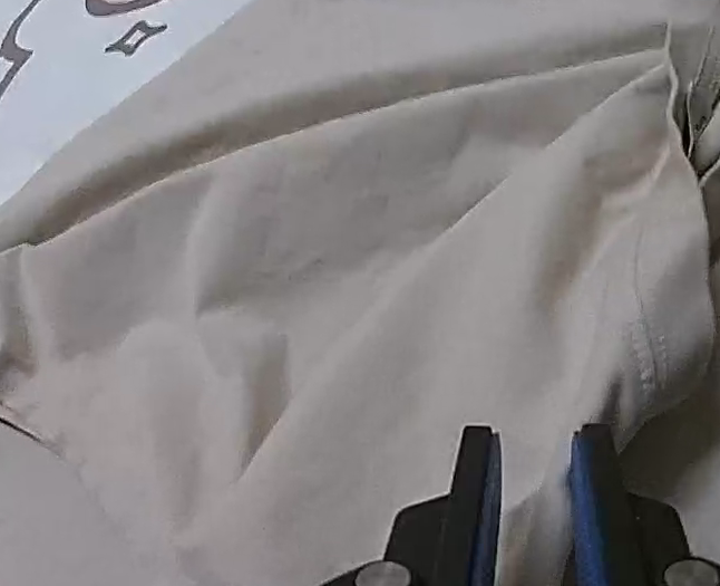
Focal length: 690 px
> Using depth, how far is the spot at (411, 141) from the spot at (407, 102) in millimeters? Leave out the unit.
18
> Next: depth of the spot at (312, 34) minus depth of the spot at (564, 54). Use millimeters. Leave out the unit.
45
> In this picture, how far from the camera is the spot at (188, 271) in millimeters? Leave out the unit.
230
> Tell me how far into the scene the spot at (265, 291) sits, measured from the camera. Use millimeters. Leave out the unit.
218
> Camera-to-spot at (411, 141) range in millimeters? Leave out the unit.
220
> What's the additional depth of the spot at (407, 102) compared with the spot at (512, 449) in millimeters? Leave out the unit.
70
